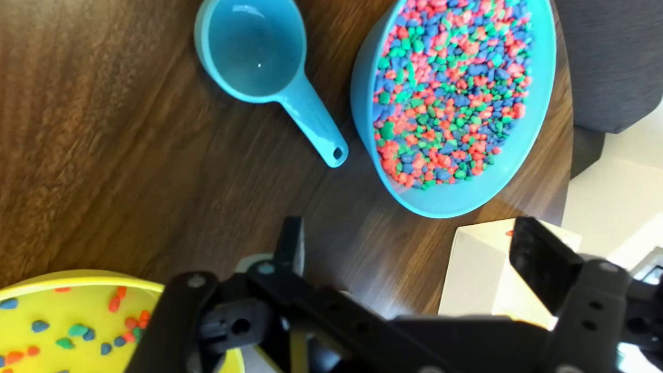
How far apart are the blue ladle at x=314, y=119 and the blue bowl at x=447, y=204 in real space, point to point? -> approx. 11.9 centimeters
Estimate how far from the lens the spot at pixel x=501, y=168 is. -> approx. 31.3 centimeters
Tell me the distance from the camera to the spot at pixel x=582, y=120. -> approx. 129.6 centimeters
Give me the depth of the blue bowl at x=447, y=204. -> approx. 29.1 centimeters
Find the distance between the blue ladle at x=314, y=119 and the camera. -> approx. 26.1 centimeters
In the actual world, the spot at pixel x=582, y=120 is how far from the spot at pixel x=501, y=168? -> approx. 122.7 centimeters
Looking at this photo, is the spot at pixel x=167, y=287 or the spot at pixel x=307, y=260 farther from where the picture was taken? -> the spot at pixel x=307, y=260
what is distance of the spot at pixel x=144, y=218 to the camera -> approx. 23.8 centimeters
